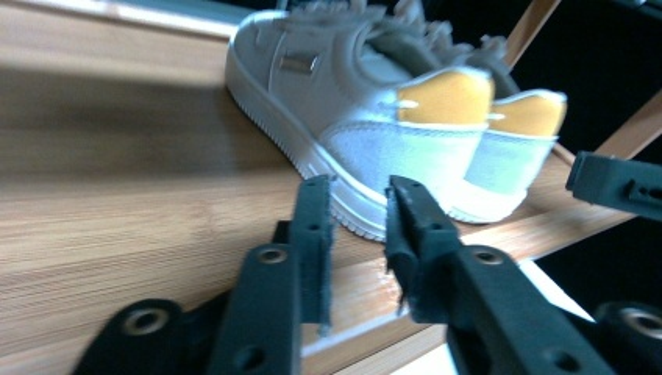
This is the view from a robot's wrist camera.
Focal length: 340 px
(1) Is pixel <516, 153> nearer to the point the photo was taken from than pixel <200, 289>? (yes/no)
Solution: No.
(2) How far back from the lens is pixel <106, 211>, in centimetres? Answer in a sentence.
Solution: In this image, the depth of pixel <106, 211> is roughly 10.8 cm.
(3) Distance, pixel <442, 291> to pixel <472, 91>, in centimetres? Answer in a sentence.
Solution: The actual distance between pixel <442, 291> and pixel <472, 91> is close to 6.6 cm.
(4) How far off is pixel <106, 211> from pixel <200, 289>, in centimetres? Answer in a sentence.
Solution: The direct distance between pixel <200, 289> and pixel <106, 211> works out to 4.1 cm.
